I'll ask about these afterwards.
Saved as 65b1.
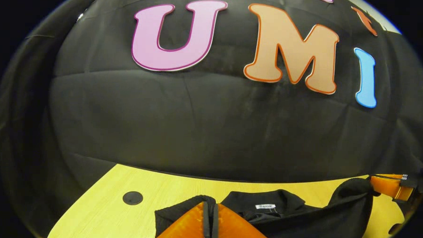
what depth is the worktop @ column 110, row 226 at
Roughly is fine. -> Depth: 16 cm.
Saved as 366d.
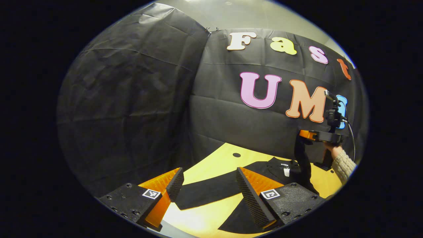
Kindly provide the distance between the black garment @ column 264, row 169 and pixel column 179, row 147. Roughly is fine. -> Somewhere around 68 cm.
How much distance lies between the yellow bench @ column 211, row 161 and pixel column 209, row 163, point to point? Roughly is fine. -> My estimate is 2 cm.
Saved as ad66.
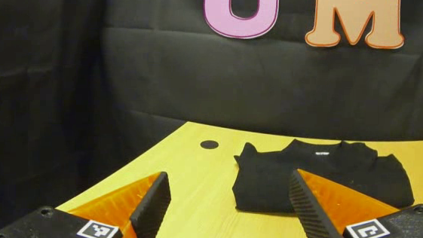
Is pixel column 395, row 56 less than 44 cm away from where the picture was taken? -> no
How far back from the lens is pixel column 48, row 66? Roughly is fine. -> That's 62 cm.
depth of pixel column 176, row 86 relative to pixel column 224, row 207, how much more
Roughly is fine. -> It's 42 cm farther away.
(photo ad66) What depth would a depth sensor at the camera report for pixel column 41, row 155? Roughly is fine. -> It's 62 cm away.
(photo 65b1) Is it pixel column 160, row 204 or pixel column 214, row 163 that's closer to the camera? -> Going with pixel column 160, row 204.
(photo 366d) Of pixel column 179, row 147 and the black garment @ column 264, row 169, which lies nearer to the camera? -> I'd say the black garment @ column 264, row 169.
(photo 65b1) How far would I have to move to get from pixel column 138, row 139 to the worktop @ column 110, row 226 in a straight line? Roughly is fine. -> Just about 30 cm.
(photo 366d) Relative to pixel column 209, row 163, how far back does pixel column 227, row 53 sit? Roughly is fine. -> by 27 cm
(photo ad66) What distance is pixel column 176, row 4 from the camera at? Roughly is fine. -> I'd say 75 cm.
